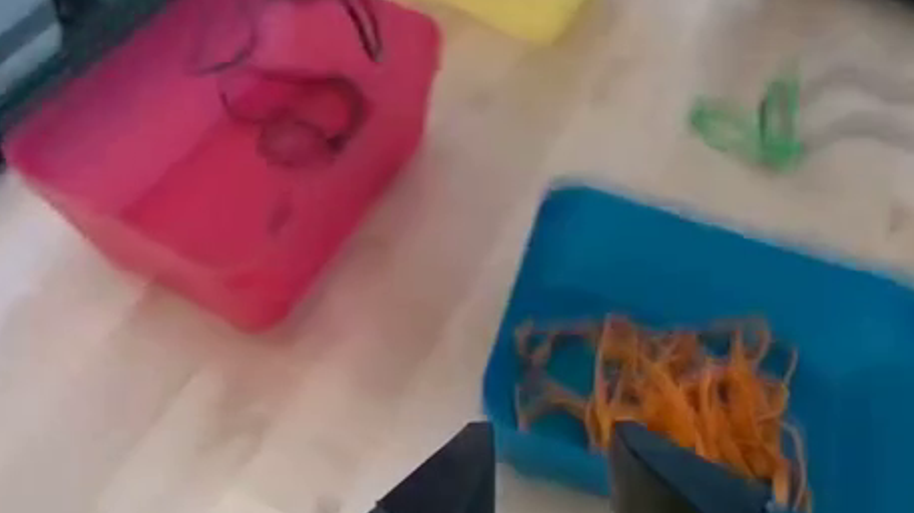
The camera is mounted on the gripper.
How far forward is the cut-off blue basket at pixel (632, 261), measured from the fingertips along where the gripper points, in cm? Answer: It's 22 centimeters.
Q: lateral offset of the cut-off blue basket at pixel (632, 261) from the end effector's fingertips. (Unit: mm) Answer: Something like 59 millimeters right.
